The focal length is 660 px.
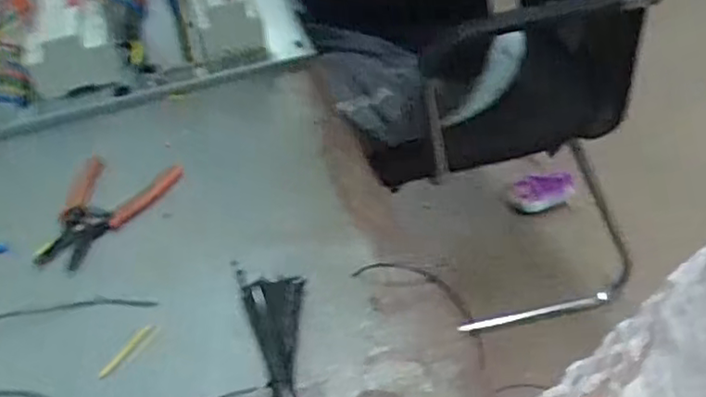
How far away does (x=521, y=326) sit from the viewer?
1272mm

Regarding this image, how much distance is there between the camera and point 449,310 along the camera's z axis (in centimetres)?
51.4

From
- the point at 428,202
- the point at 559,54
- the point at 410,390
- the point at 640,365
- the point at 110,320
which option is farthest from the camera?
the point at 428,202

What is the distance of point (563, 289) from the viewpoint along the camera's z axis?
4.226 ft

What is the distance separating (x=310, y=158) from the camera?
0.697 metres

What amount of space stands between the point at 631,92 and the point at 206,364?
89.2cm

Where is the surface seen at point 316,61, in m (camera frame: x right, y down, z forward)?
(-0.050, -0.186, 0.899)

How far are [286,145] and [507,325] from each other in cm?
73.1

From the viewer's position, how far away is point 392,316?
0.516 m

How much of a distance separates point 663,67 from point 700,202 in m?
0.324

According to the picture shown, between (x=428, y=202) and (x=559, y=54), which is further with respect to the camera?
(x=428, y=202)

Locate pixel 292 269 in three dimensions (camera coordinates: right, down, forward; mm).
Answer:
(-50, 59, 548)

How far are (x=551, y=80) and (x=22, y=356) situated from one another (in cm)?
89.2

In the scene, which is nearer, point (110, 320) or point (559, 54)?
point (110, 320)

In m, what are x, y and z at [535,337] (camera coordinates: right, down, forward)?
(0.348, 0.263, 1.255)

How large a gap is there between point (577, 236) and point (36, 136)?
0.956m

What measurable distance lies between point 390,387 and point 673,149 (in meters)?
1.057

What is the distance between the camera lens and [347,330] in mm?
509

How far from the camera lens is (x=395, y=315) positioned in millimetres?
516

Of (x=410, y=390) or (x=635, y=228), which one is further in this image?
(x=635, y=228)

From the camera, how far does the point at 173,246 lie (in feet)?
2.007

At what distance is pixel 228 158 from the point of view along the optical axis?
0.707 meters

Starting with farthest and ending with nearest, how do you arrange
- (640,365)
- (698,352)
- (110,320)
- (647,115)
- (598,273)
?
(598,273) → (647,115) → (110,320) → (640,365) → (698,352)
